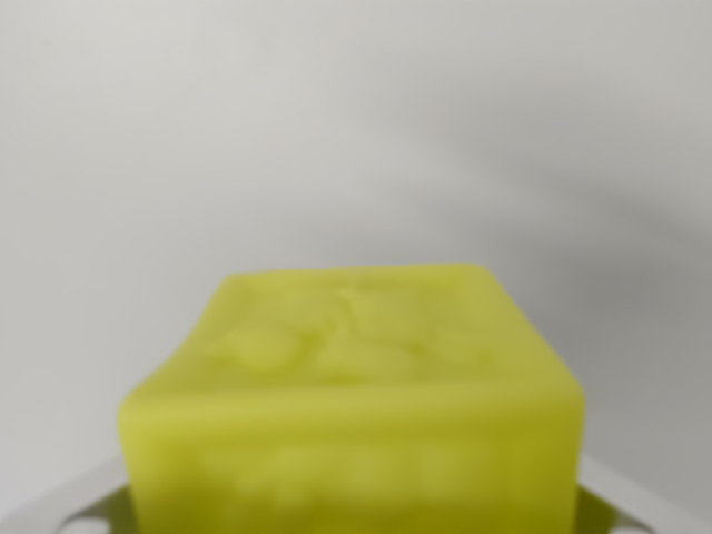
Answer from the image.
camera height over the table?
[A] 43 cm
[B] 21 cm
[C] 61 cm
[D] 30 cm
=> D
